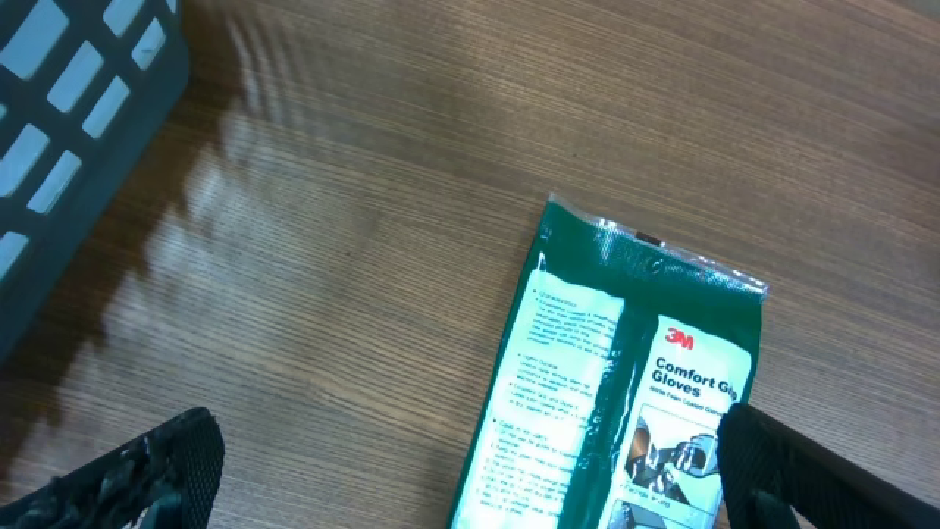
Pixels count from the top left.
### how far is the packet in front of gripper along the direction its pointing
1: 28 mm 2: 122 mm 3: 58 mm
2

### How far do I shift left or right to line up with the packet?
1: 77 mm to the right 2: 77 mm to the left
1

